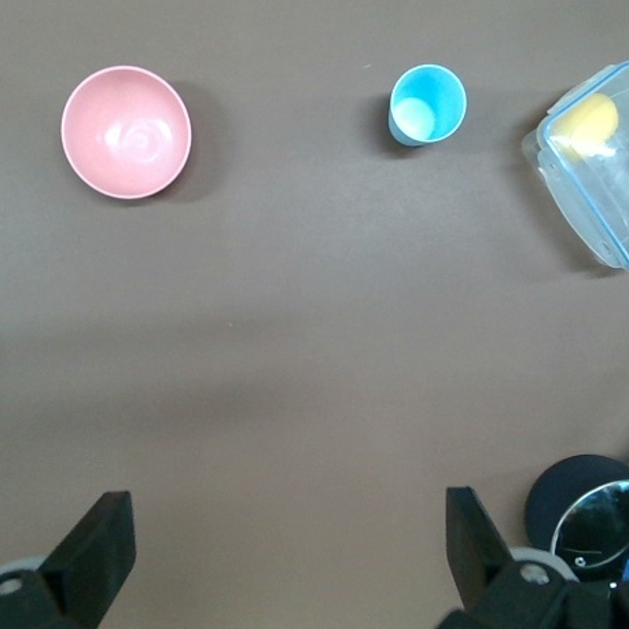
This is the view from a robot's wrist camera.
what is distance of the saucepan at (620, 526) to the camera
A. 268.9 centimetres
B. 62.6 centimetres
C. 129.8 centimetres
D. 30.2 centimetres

B

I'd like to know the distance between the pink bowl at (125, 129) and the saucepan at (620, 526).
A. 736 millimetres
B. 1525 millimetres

A

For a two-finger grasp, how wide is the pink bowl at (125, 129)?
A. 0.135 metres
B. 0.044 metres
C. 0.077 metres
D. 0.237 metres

A

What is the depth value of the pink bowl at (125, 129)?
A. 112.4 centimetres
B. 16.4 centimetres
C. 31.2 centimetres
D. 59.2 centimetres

D

